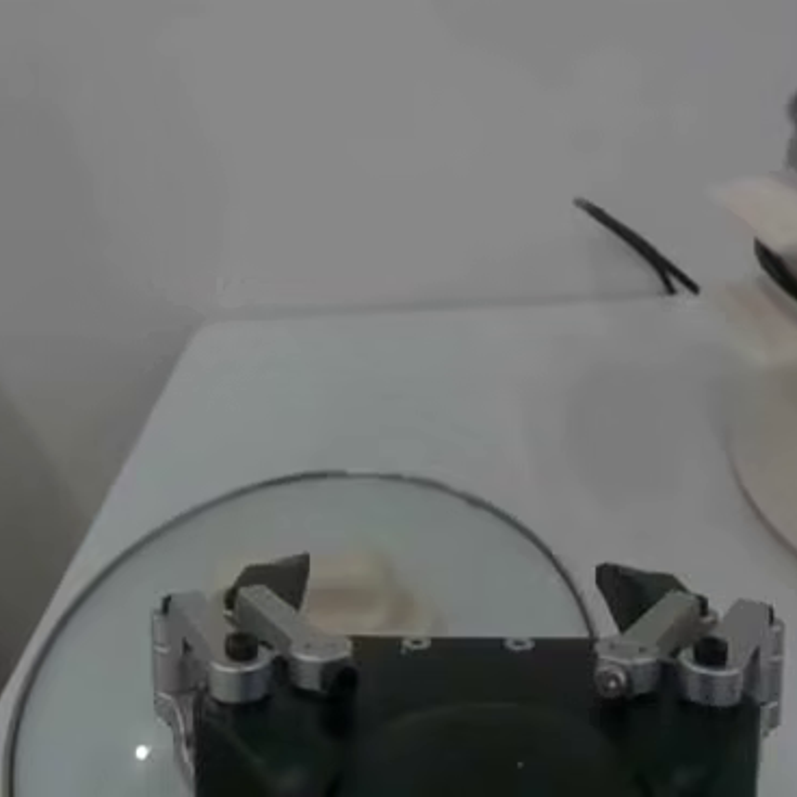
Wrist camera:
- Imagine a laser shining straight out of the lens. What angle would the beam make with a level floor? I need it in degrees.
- 34 degrees
